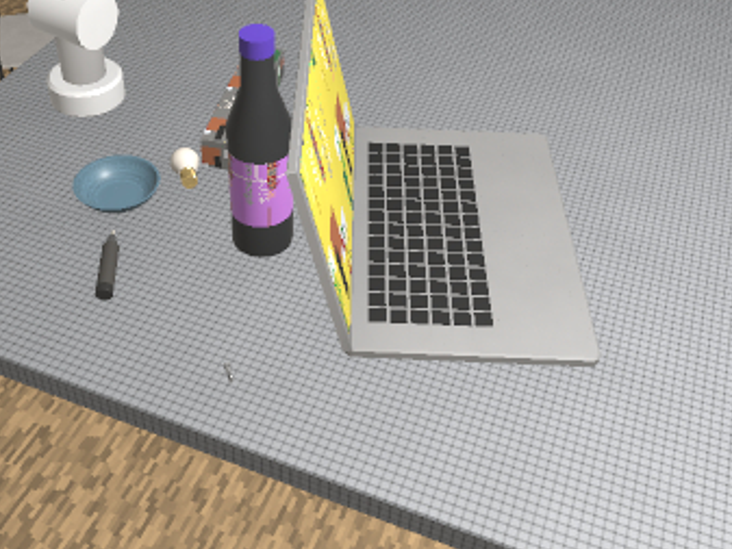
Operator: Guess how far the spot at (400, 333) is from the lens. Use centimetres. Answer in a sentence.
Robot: The range from the camera to the spot at (400, 333) is 80.9cm.
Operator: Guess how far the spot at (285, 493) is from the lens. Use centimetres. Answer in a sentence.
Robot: The range from the camera to the spot at (285, 493) is 154.7cm.
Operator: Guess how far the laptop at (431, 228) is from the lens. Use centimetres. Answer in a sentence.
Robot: The range from the camera to the laptop at (431, 228) is 90.6cm.
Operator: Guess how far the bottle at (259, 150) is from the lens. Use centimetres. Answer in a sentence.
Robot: The range from the camera to the bottle at (259, 150) is 79.0cm.
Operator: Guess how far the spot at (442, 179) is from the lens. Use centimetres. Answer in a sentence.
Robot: The range from the camera to the spot at (442, 179) is 96.2cm.
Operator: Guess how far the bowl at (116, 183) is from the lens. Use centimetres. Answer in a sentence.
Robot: The range from the camera to the bowl at (116, 183) is 94.3cm.
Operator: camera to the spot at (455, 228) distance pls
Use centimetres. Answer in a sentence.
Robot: The spot at (455, 228) lies at roughly 90.7cm from the camera.
